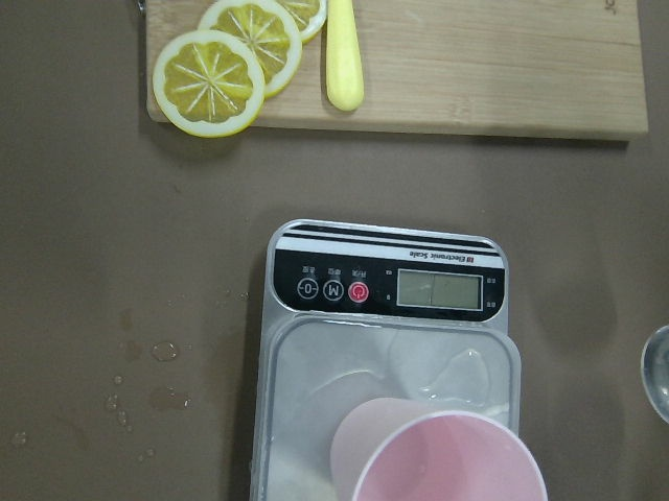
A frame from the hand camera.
**What's the camera depth reading for the surface at (41, 349) (inches)?**
Maybe 10.1 inches.

**How far does the camera sit from the surface at (409, 326) (inches)?**
Depth: 10.4 inches.

**How far away does the surface at (178, 364) sit from the point where this was shot (inches)?**
I'd say 10.6 inches.

**Tell me how far it is between the surface at (142, 128) and the surface at (41, 349). In inches, please.**
It's about 5.2 inches.

**What's the depth of the surface at (276, 287) in this frame (inches)?**
That's 10.4 inches.

**Straight-line distance, the surface at (178, 364) to the surface at (276, 287) (inches)?**
Somewhere around 2.8 inches.

**How far away from the viewer does the surface at (391, 44) sit (inches)?**
Roughly 11.7 inches.

